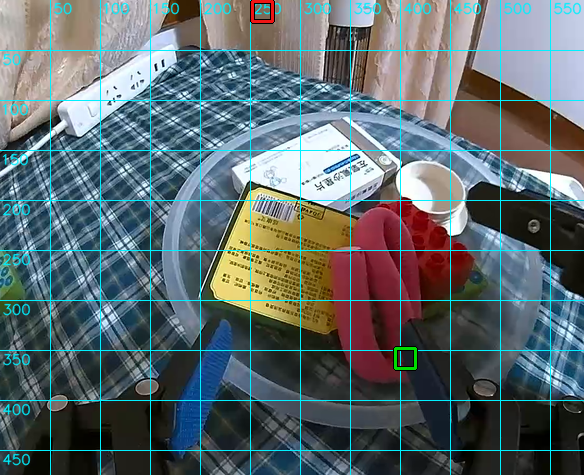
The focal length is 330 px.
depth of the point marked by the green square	10.2 centimeters.
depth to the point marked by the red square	44.4 centimeters.
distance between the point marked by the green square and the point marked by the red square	54.3 centimeters.
